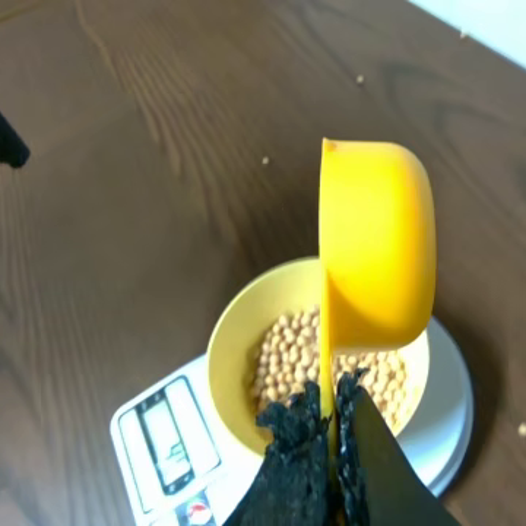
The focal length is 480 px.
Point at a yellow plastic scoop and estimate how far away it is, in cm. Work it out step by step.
Position in the image: (374, 192)
Edges: (323, 277), (434, 277)
Span in pixels = 434 - 323 = 111 px
Physical span ≈ 2.6 cm
Distance from the camera = focal length · physical span / span in pixels = 480 · 2.6 / 111 = 11.2 cm
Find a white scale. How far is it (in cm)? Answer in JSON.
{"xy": [190, 469], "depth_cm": 28.8}
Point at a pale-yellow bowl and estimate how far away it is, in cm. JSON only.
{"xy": [284, 291], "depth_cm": 29.3}
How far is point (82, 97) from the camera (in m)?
0.575
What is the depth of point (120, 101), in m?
0.556
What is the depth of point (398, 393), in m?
0.267
